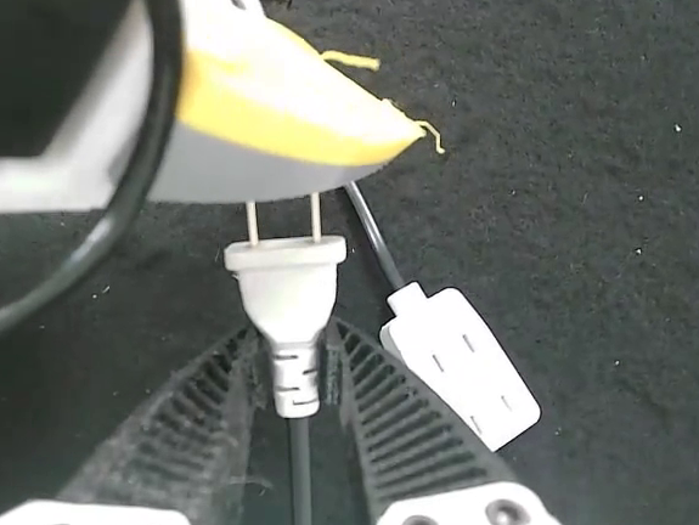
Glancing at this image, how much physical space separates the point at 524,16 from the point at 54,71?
217mm

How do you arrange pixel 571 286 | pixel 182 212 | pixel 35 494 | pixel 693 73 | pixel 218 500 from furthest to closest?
pixel 693 73
pixel 571 286
pixel 182 212
pixel 35 494
pixel 218 500

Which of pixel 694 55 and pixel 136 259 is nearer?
pixel 136 259

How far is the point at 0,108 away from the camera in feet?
0.204

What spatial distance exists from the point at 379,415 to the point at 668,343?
0.519ft

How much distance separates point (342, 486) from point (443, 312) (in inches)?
2.45

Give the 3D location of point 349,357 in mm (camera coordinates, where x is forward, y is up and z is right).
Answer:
(111, -19, 0)

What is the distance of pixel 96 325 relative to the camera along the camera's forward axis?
169 millimetres

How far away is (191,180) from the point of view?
0.078m

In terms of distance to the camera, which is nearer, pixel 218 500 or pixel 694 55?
pixel 218 500

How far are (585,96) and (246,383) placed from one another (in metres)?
0.192

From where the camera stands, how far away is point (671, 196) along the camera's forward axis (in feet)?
0.738

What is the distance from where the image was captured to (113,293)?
0.173 m

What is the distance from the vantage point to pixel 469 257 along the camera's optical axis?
0.657 ft

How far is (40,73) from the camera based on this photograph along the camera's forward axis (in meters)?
0.062

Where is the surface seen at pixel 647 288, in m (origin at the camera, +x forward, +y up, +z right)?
(0.212, -0.010, 0.112)

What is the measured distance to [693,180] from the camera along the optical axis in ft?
0.752

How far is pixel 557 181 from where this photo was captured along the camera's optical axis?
0.216 metres

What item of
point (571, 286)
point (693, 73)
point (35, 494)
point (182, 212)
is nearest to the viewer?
point (35, 494)

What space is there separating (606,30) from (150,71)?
23.3cm

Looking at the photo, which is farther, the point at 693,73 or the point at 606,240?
the point at 693,73

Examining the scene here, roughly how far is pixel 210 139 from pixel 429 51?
0.167 meters

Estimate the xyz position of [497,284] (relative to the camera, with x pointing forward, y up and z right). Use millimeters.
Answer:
(199, -8, 53)
